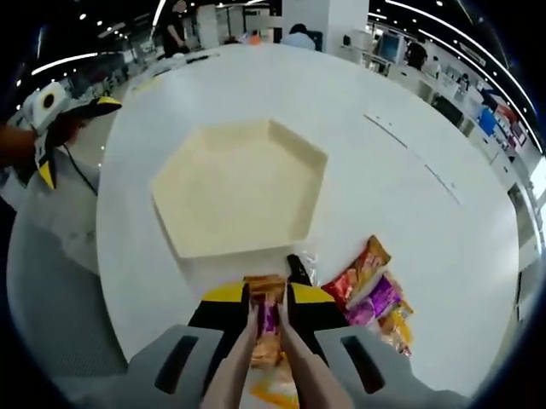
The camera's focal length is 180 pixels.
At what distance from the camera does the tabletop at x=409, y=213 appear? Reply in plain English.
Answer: In this image, the depth of the tabletop at x=409, y=213 is roughly 0.202 m.
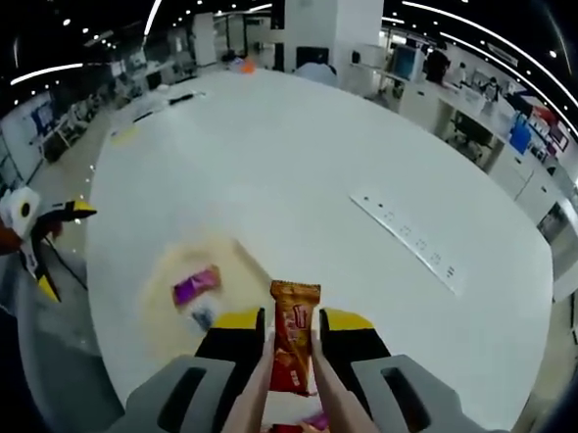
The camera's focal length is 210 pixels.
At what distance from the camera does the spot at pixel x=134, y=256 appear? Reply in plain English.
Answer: In this image, the depth of the spot at pixel x=134, y=256 is roughly 0.314 m.
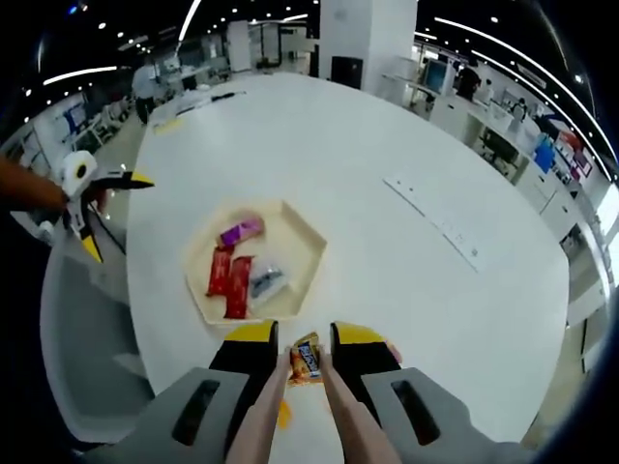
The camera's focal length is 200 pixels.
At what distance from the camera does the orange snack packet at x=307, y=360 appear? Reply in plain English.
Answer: In this image, the depth of the orange snack packet at x=307, y=360 is roughly 0.107 m.
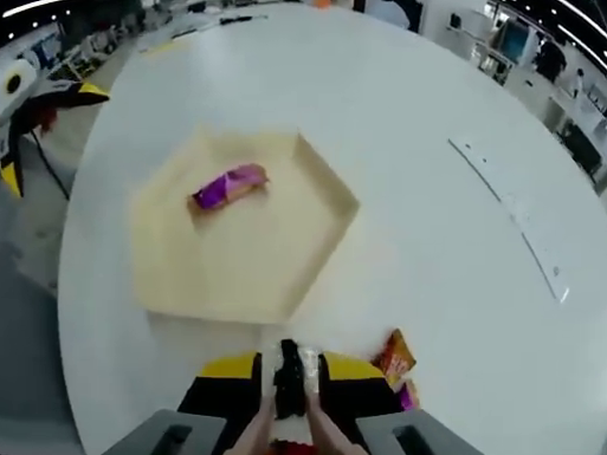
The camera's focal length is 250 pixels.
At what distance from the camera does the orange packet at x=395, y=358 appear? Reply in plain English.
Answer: In this image, the depth of the orange packet at x=395, y=358 is roughly 0.166 m.
